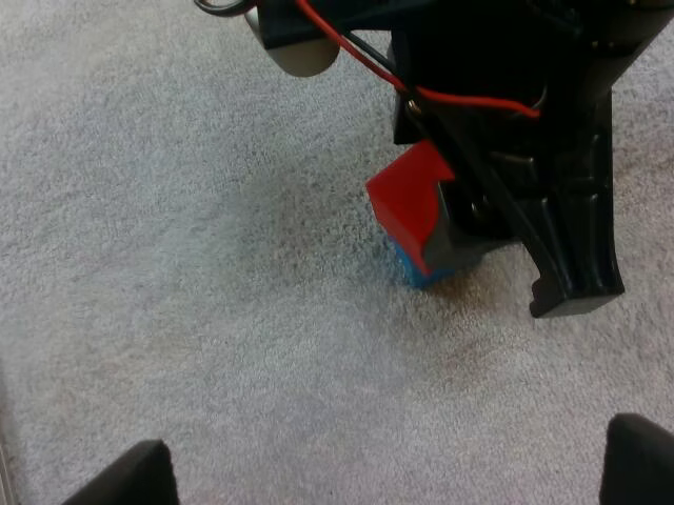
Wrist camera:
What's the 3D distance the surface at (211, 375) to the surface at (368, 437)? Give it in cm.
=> Close to 8.8 cm.
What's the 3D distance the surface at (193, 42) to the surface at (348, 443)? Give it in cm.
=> Close to 26.1 cm.
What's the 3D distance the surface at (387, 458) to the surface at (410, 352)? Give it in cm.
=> Close to 5.1 cm.
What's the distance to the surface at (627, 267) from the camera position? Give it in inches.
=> The depth is 12.4 in.
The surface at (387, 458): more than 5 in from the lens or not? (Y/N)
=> Y.
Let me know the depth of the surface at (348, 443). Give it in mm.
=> 311 mm.
